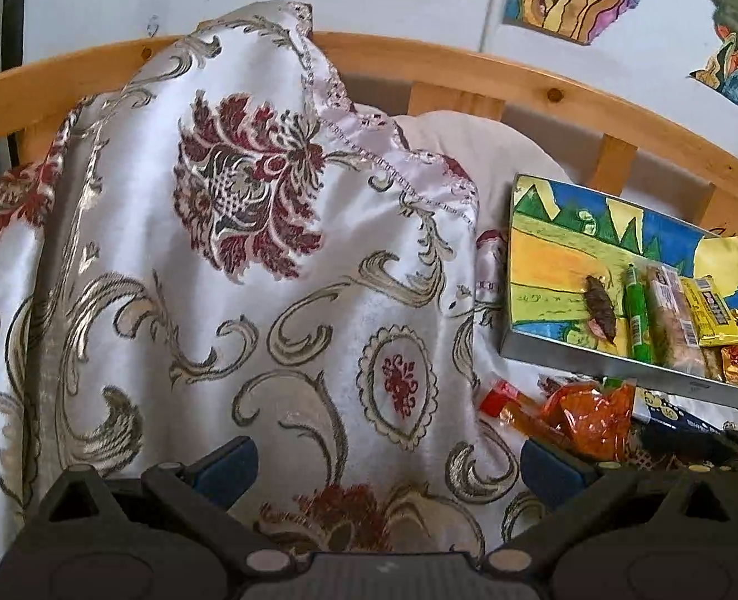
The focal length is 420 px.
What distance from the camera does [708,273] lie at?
39.2 centimetres

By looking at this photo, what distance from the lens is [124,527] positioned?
0.056 meters

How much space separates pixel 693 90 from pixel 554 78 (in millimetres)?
248

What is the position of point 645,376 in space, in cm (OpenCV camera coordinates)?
(22.4, 5.7, 27.6)

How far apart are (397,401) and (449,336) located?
78mm

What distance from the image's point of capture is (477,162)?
1.455 feet

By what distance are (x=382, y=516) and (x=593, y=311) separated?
283mm

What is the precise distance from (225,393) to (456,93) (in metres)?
0.447

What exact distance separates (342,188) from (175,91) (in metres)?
0.169

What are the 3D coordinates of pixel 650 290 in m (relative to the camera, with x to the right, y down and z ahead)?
(0.274, -0.016, 0.336)

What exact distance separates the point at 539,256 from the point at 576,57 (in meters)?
0.321

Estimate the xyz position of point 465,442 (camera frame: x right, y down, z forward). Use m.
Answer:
(0.055, 0.081, 0.223)

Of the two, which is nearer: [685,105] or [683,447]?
[683,447]

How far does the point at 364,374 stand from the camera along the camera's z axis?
212mm

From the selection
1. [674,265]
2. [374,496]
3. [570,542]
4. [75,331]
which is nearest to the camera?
[570,542]

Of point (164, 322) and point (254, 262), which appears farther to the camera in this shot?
point (254, 262)

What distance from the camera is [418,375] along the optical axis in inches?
9.91

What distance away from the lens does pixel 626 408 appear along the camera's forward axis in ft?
0.699

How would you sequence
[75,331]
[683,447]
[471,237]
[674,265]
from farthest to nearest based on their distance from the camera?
[674,265] > [471,237] > [683,447] > [75,331]

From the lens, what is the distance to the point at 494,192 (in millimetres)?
446

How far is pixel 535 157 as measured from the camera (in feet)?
1.532

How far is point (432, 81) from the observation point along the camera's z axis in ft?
1.531

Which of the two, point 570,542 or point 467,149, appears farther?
point 467,149
